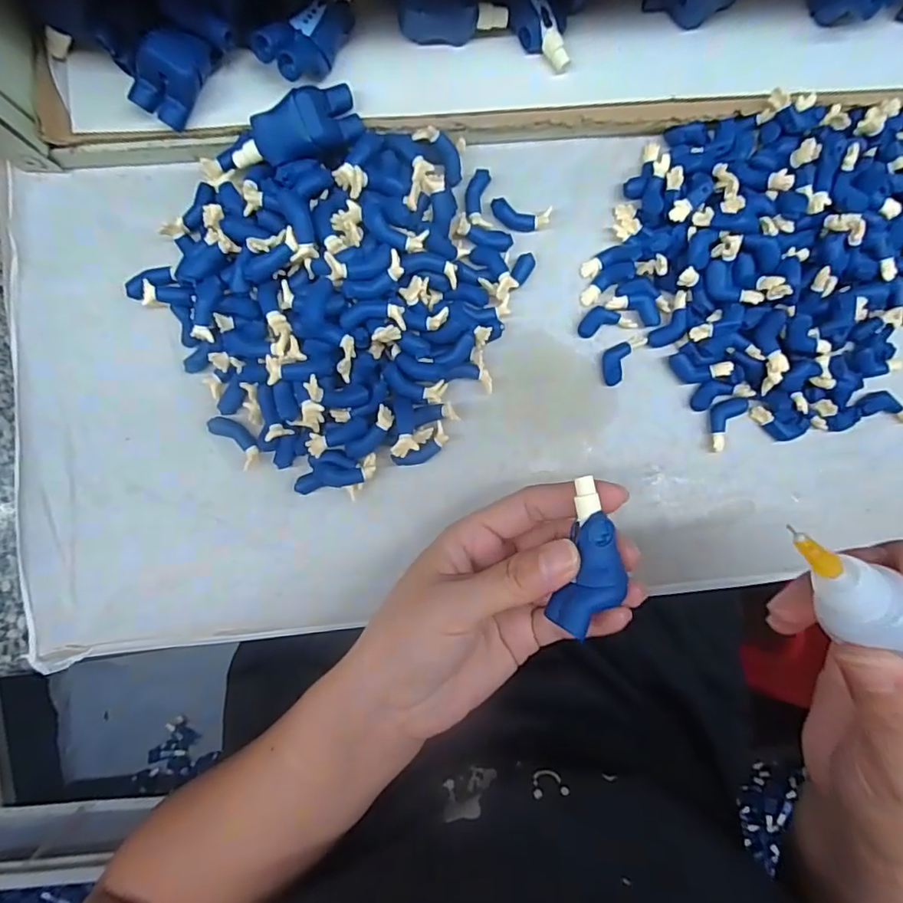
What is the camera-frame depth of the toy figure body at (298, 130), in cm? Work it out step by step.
Edge pixels: (233, 162), (360, 120)
Real size parallel to the image plane ≈ 5.8 cm
Size in the image = √((360 - 233)² + (162 - 120)²) = 134 px
Focal length ≈ 540 px
Depth = focal length × real size / size in the image = 540 × 5.8 / 134 = 23.4 cm
